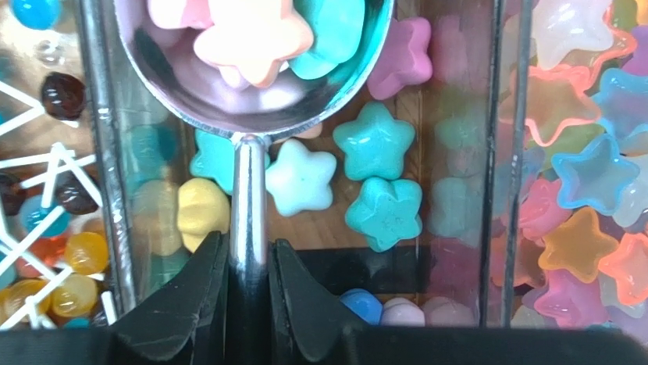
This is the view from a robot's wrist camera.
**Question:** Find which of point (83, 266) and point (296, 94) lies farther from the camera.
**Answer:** point (83, 266)

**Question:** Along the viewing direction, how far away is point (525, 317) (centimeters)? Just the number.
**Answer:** 16.4

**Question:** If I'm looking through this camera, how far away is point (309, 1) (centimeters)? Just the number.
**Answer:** 11.7

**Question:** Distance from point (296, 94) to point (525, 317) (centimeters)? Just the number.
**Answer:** 10.1

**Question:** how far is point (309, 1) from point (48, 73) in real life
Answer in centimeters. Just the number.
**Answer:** 8.7

